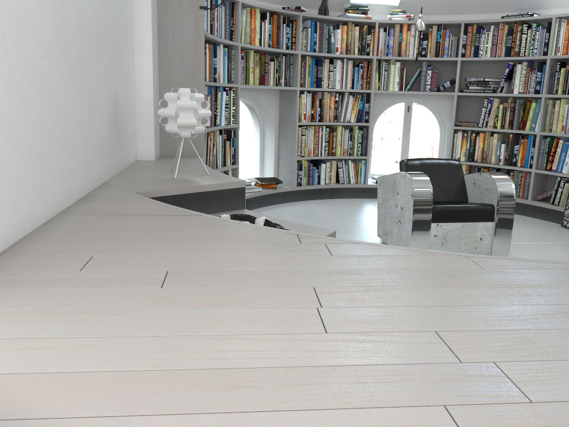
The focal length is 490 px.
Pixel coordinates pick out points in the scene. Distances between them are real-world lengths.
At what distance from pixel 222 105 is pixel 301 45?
145cm

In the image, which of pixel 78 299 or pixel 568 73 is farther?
pixel 568 73

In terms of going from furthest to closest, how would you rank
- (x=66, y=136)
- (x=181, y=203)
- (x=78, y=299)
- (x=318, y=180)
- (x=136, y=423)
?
(x=318, y=180) > (x=181, y=203) > (x=66, y=136) > (x=78, y=299) > (x=136, y=423)

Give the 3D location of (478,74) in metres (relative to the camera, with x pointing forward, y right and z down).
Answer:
(5.68, 2.25, -1.61)

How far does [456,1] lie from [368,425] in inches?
225

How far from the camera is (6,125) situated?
1.55m

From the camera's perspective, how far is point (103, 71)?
2.67 meters

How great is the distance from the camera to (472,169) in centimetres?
591

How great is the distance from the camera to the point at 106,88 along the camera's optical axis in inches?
108

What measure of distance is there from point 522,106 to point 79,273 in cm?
513

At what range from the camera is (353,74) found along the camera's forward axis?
5680 mm

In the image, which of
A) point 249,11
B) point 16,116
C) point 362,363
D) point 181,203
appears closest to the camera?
point 362,363

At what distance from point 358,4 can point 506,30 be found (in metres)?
1.60

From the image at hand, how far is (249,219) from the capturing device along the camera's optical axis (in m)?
2.62

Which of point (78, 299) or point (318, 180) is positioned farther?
point (318, 180)

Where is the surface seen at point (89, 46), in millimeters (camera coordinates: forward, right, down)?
(2399, -957, -819)

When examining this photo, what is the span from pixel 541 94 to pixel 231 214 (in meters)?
3.86

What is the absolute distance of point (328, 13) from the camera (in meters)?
5.44

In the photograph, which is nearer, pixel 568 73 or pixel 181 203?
pixel 181 203

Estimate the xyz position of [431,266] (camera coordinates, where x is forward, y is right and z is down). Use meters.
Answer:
(1.53, 0.45, 0.16)

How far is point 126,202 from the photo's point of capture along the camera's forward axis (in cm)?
225

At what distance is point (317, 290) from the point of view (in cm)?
131

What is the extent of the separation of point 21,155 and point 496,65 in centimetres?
531
